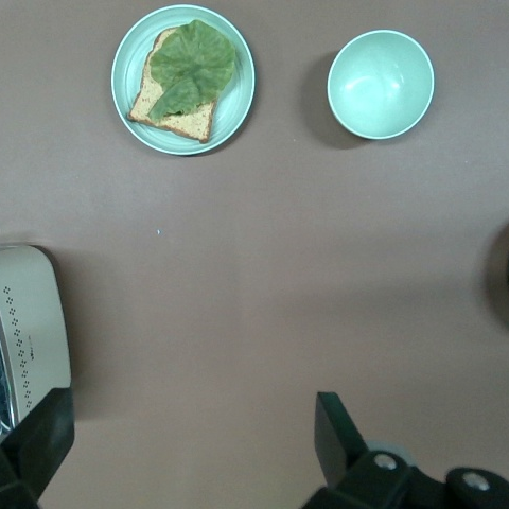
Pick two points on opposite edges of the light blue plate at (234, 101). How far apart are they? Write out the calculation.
Real size: about 20.0 cm
Edge pixels: (111, 80), (255, 80)
Apparent size = 255 - 111 = 144 px
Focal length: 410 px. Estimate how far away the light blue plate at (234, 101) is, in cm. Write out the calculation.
Depth = focal length * real size / apparent size = 410 * 20.0 / 144 = 56.9 cm
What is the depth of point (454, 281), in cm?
60.4
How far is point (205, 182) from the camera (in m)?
0.603
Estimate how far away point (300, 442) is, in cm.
64.8
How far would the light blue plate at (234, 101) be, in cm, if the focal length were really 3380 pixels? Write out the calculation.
Depth = focal length * real size / apparent size = 3380 * 20.0 / 144 = 469.4 cm
